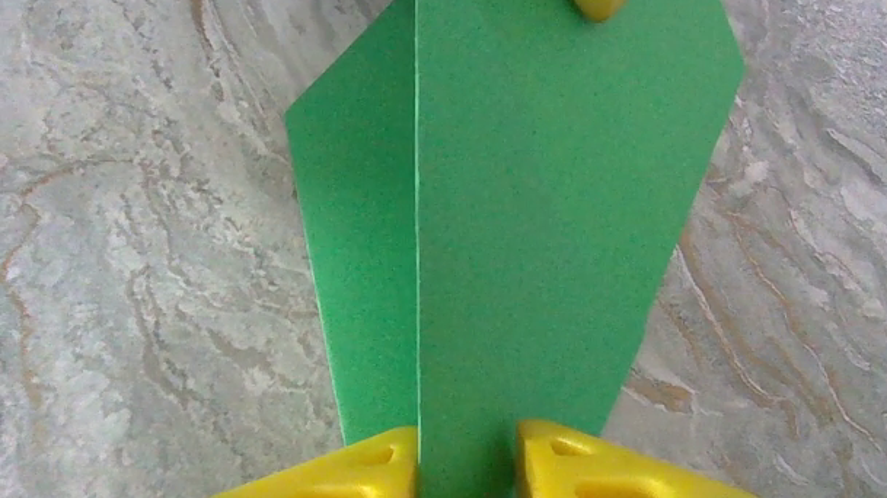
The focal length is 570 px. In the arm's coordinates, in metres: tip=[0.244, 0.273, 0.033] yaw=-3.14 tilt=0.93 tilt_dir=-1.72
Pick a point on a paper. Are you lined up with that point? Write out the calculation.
Paper: at (539, 207)
Going straight down, the gripper lands at: (474, 451)
Error right in the picture ≈ 0.010 m
Error up in the picture ≈ 0.040 m
Picture right, in the arm's axes = (cos(yaw), sin(yaw)) = (cos(-3.14), sin(-3.14)) = (-1.000, -0.002)
Picture up, in the arm's axes = (-sin(yaw), cos(yaw)) = (0.002, -1.000)
Move = error right × picture right + error up × picture up = 0.010 × (-1.000, -0.002) + 0.040 × (0.002, -1.000) = (-0.010, -0.040) m
Goal = tip + move = (0.244, 0.273) + (-0.010, -0.040) = (0.234, 0.233) m
Distance to move = √((-0.010)² + (-0.040)²) = 0.041 m
Lined up (within 0.02 m)? 0.041 ≥ 0.02, so no
